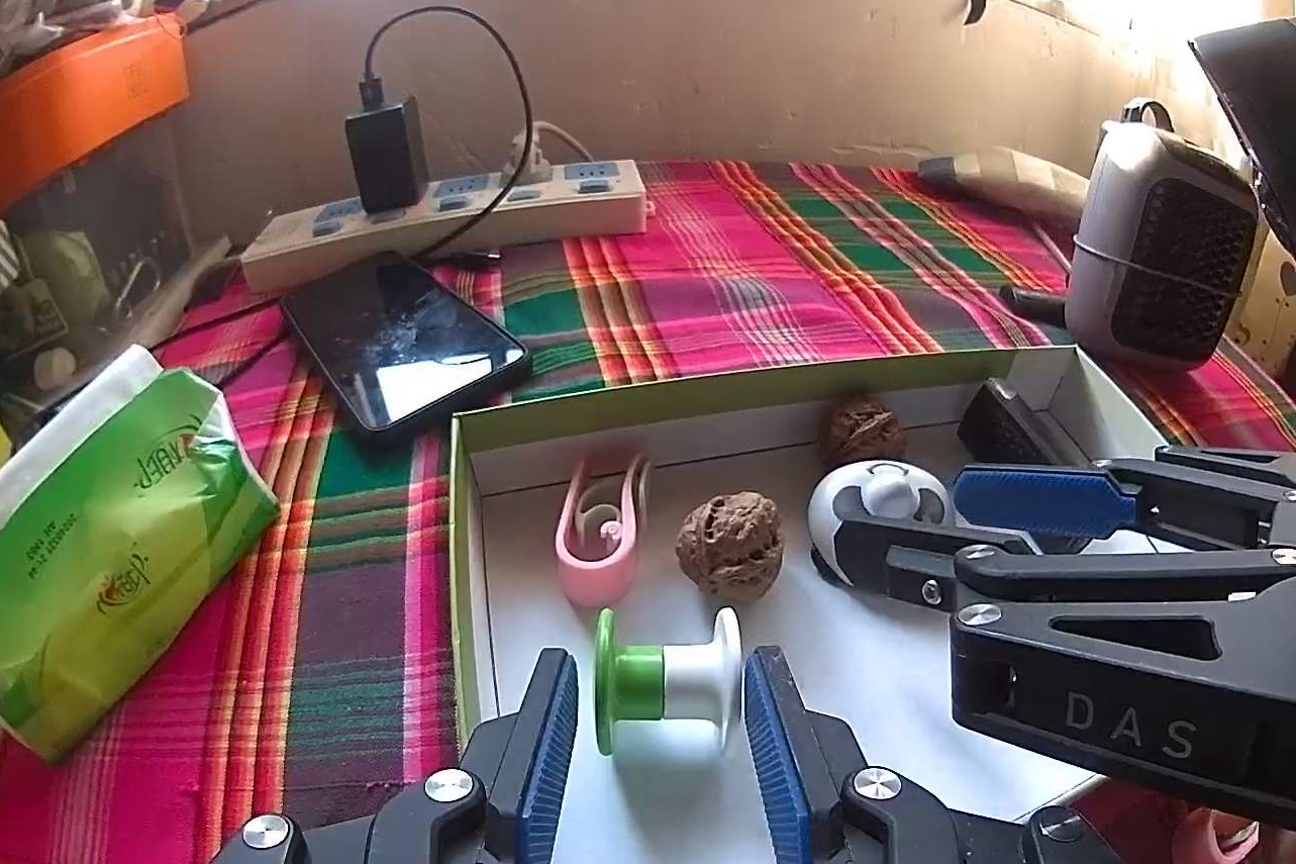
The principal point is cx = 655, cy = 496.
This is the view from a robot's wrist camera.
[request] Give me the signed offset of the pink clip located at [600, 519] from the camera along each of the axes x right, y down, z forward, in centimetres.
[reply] (-1.6, 0.3, 17.5)
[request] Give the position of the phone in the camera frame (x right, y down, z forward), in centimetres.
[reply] (-11.2, -6.9, 24.4)
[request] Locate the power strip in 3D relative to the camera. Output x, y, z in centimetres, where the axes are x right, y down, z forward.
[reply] (-20.9, -15.4, 30.1)
